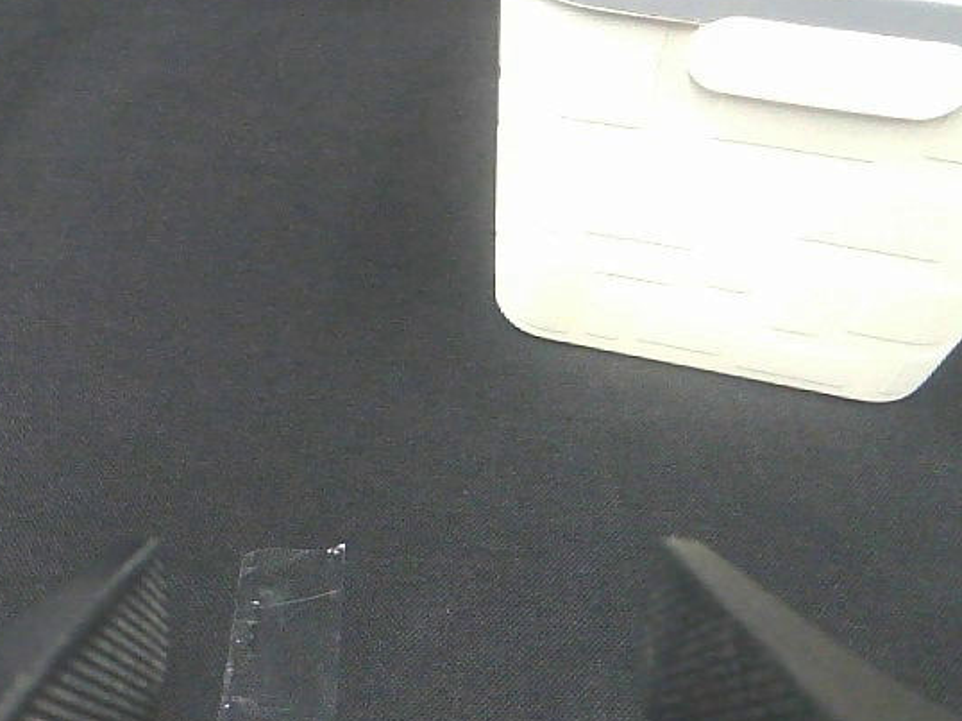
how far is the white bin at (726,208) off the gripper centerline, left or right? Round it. right: 5 in
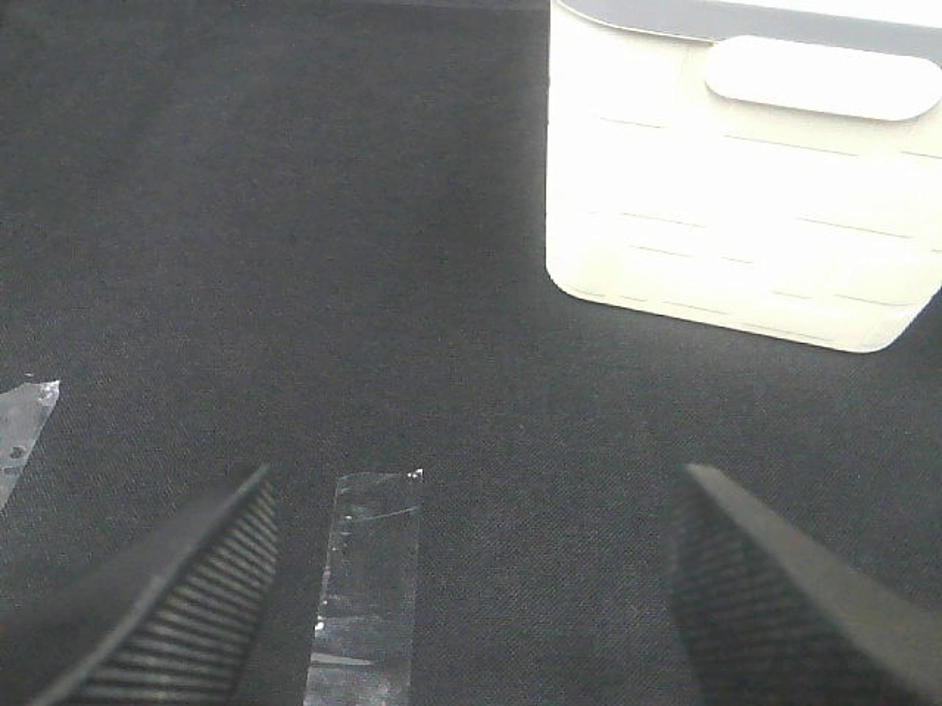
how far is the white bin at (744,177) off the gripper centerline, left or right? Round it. right: 5 in
